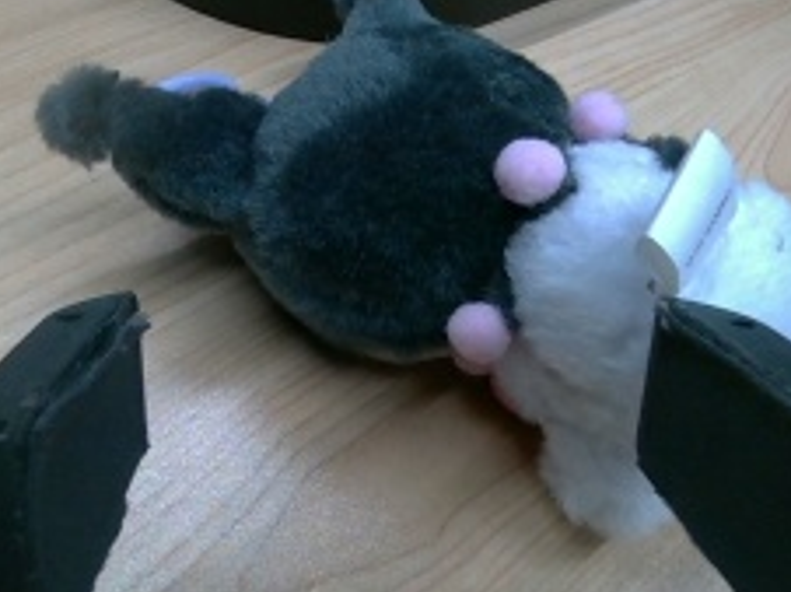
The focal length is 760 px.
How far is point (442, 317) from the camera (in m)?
0.125
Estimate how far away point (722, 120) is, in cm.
21.8
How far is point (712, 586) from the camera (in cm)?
12.8
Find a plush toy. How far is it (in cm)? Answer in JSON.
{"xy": [432, 201], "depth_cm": 12.1}
